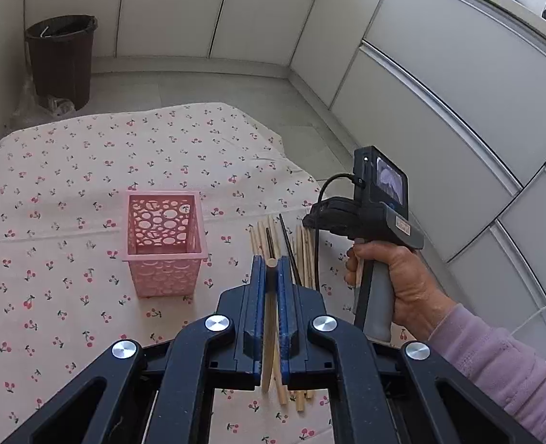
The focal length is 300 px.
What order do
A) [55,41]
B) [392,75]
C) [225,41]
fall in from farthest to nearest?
[225,41] > [392,75] > [55,41]

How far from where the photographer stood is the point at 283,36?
115.3 cm

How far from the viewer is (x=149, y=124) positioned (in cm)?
47.7

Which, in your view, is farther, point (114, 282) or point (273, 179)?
point (273, 179)

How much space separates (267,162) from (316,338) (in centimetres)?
45.1

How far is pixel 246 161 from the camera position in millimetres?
489

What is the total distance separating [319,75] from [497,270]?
3.253 feet

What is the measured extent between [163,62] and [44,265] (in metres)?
1.070

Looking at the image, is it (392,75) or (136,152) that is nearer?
(136,152)

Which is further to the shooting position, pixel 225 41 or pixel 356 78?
pixel 225 41

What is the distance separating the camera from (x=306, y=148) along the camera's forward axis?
1.051 meters

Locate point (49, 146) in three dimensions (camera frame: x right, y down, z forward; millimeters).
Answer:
(-370, -113, 377)

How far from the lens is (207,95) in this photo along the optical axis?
42.56 inches

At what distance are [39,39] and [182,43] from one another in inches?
24.02

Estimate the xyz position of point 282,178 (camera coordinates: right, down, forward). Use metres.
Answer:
(0.016, -0.074, 0.502)

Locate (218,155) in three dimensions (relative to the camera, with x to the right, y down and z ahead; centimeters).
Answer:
(-9.1, -11.0, 47.9)

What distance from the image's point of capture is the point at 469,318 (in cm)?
24.0

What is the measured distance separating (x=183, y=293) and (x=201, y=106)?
1.285 feet

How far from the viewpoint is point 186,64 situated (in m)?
1.107

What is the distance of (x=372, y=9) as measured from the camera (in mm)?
793

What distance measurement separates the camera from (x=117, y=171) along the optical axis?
0.391 metres

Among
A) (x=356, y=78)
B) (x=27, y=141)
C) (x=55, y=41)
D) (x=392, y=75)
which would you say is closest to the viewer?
(x=27, y=141)

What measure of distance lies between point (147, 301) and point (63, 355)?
0.122 meters
